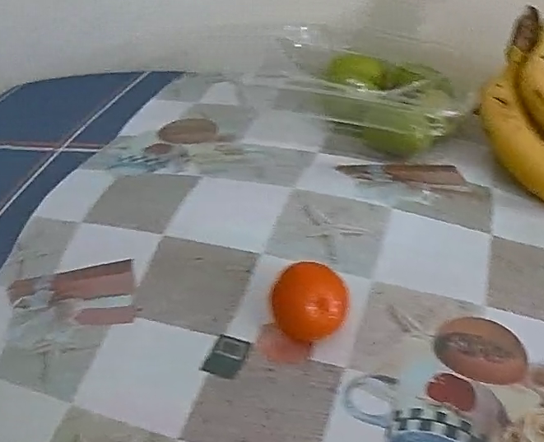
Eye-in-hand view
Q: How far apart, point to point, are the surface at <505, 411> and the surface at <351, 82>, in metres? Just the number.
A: 0.304
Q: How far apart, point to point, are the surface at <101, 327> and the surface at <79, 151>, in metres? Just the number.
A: 0.219
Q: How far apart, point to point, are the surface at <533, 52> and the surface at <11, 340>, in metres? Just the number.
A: 0.418
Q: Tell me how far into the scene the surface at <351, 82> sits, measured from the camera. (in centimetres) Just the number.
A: 43.0
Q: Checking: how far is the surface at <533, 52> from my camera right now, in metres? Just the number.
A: 0.344
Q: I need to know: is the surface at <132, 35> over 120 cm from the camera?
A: no
